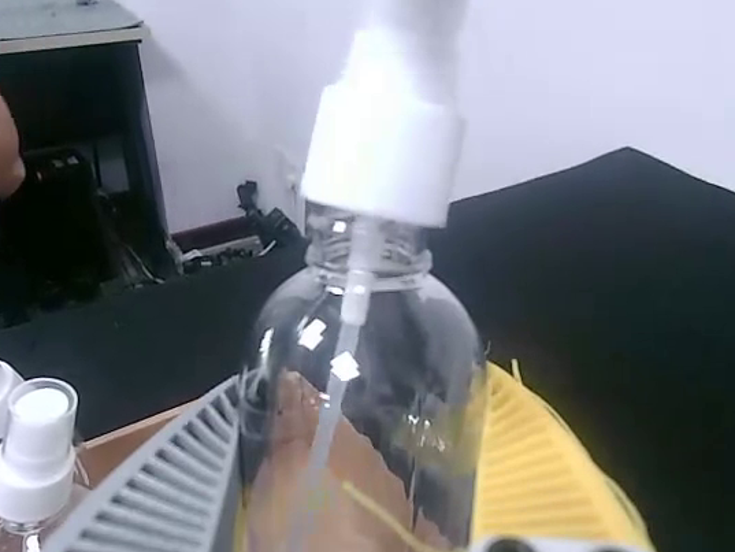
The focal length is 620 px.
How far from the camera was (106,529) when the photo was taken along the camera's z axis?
0.08 metres

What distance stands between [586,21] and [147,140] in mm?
1294

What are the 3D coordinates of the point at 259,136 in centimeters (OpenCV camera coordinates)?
(-31.0, -40.0, 177.2)

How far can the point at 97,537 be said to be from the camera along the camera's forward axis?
0.08 meters

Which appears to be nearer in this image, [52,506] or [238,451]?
[238,451]

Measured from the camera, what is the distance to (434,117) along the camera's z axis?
0.09m

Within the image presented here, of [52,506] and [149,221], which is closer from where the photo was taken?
[52,506]

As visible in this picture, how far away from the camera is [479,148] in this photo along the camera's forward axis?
1.00 metres

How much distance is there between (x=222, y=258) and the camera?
1914 millimetres

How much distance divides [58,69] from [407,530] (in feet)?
5.60

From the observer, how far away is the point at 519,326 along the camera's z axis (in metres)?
0.48

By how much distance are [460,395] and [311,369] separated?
0.03 metres

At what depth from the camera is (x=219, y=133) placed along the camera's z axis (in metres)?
1.78

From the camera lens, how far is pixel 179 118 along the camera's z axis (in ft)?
5.65

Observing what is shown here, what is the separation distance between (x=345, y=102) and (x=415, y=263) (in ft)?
0.09

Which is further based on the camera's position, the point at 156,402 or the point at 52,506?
the point at 156,402

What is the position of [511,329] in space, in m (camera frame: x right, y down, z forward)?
(0.109, 0.040, 0.474)

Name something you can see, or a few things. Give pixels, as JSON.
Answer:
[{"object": "clear bottle", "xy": [346, 477]}]
